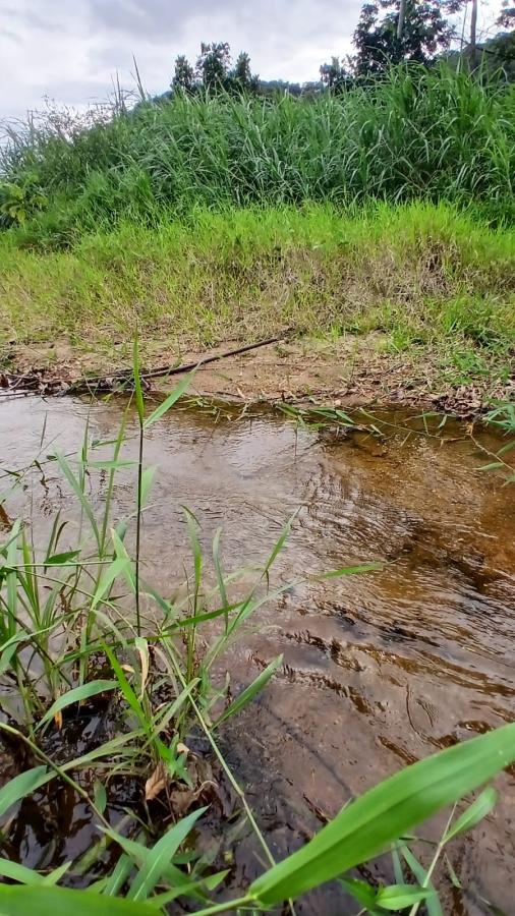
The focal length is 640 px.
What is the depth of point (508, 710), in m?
0.725
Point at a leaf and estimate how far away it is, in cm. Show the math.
Pixel: (195, 551)
Endpoints: (186, 506), (195, 611)
Size in the image = √((195 − 186)² + (611 − 506)²) = 105 px
Physical size ≈ 12.8 cm
Distance from the camera = focal length × physical size / size in the image = 640 × 12.8 / 105 = 78.0 cm
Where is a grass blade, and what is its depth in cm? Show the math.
Pixel: (161, 857)
Endpoints: (130, 899), (198, 808)
Size in the image = √((198 − 130)² + (899 − 808)²) = 114 px
Physical size ≈ 9.0 cm
Distance from the camera = focal length × physical size / size in the image = 640 × 9.0 / 114 = 50.5 cm
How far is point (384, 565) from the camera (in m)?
1.001
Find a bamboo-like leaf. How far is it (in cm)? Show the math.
Pixel: (78, 493)
Endpoints: (56, 451), (99, 544)
Size in the image = √((99 − 56)² + (544 − 451)²) = 102 px
Physical size ≈ 13.2 cm
Distance from the camera = focal length × physical size / size in the image = 640 × 13.2 / 102 = 82.8 cm
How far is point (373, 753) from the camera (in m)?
0.687
